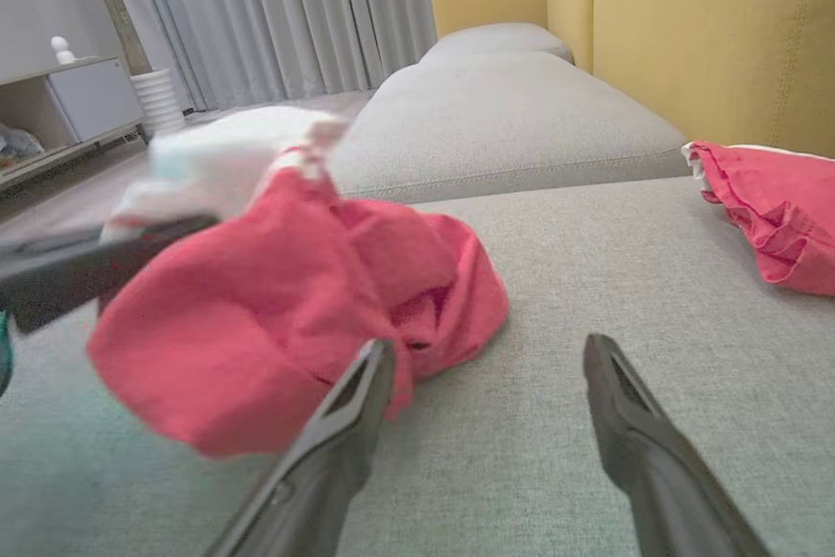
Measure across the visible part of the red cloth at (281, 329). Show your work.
Real span ≈ 14.4 cm
Opposite edges: (146, 422), (446, 217)
Span in the image = √((446 − 146)² + (422 − 217)²) = 363 px
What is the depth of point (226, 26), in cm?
330.7
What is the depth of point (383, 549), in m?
0.16
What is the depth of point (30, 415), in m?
0.23
